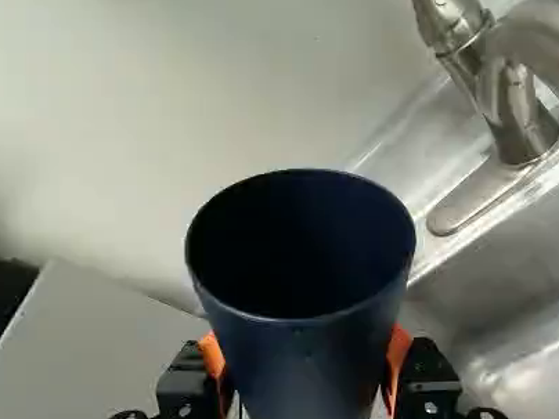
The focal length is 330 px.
Q1. camera to point x=49, y=188 distance pls
I need it in millimeters. Format: JSON
A1. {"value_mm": 461}

Q2. camera to point x=335, y=61 distance pls
I need it in millimeters. Format: JSON
A2. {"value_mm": 399}

Q3. camera to point x=147, y=262 distance pls
I need it in millimeters. Format: JSON
A3. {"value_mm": 539}

Q4. camera to point x=110, y=35 distance pls
I need it in millimeters. Format: JSON
A4. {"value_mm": 377}

Q5. camera to point x=168, y=7 distance pls
I need it in millimeters. Format: JSON
A5. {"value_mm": 367}

Q6. camera to point x=424, y=264 distance pls
I need it in millimeters. Format: JSON
A6. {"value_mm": 378}

Q7. Looking at this photo, what's the depth of point x=429, y=143 in millimeters? Format: JSON
A7. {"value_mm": 423}

